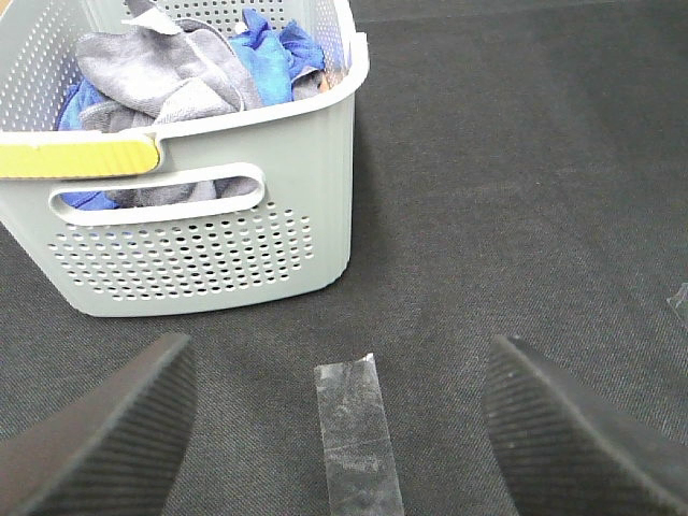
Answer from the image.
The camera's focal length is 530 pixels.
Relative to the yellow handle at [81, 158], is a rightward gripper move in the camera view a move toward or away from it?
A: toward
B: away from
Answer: B
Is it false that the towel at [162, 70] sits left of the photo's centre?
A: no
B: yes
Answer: A
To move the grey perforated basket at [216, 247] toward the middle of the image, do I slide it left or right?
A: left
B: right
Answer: B
